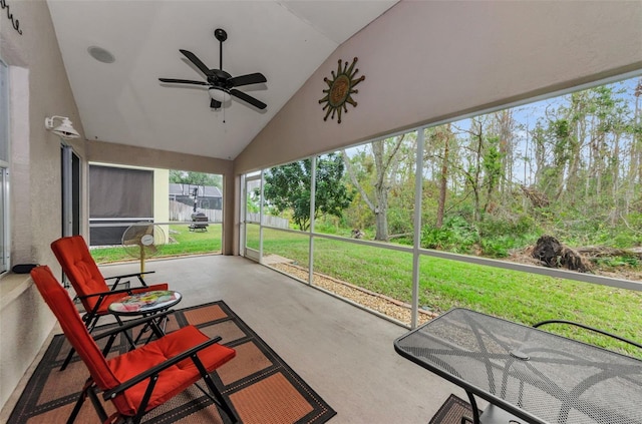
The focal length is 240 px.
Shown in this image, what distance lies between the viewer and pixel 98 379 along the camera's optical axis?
1116 mm

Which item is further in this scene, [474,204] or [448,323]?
[474,204]

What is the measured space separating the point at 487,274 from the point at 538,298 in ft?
1.67

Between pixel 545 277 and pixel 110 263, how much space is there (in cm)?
738

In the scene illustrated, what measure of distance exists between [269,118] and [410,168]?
10.5ft

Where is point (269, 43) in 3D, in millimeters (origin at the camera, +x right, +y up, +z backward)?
(-725, 2364, -3361)

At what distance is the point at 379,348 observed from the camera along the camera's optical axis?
92.5 inches

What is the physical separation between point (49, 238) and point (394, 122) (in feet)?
13.0

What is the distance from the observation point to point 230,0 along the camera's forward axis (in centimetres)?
274

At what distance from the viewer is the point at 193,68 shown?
3512mm

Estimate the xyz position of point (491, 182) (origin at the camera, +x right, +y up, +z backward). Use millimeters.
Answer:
(1724, 295, -2430)

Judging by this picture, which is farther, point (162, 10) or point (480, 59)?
point (162, 10)

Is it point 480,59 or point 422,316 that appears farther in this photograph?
point 422,316

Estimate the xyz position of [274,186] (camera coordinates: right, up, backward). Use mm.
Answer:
(-1077, 579, -5531)

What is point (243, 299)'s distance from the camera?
3447mm

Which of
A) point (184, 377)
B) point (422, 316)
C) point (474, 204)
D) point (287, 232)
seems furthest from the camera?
point (287, 232)

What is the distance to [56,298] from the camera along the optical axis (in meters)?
1.15

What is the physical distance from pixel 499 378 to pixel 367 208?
2.75 m

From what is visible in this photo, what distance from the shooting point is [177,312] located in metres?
2.97

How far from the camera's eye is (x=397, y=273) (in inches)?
150

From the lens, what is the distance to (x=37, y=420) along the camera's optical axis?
4.78ft

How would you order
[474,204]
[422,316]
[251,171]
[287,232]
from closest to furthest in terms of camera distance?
[474,204] < [422,316] < [287,232] < [251,171]

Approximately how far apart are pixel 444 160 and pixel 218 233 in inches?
237
